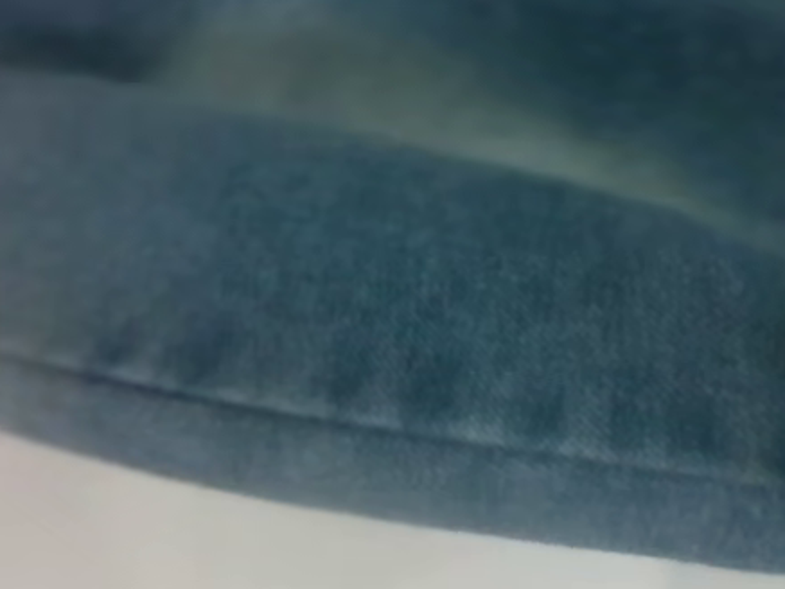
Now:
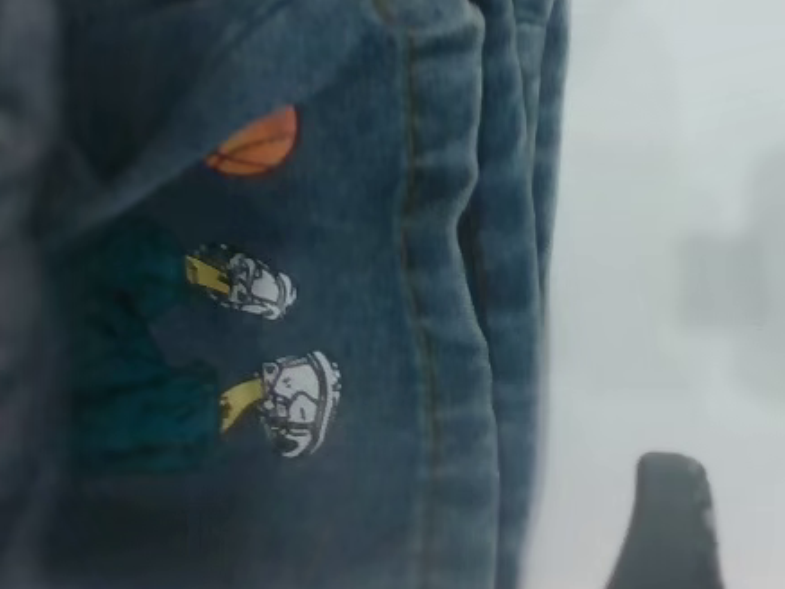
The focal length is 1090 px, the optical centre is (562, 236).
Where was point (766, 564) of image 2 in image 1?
out of view
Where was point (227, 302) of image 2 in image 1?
out of view
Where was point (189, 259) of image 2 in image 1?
out of view
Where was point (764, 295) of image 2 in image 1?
out of view
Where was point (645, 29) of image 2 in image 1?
out of view
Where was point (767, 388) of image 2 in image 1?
out of view
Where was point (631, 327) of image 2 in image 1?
out of view
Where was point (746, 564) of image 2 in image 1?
out of view
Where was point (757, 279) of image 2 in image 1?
out of view
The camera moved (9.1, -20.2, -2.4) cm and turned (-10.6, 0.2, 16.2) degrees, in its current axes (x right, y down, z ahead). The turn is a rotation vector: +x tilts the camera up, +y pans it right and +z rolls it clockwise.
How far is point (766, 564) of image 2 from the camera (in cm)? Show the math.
Match in image 1: out of view, so can't triangulate
Depth by eye ≈ 27.0 cm
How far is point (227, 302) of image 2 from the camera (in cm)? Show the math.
Match in image 1: out of view, so can't triangulate
Depth by eye ≈ 24.5 cm
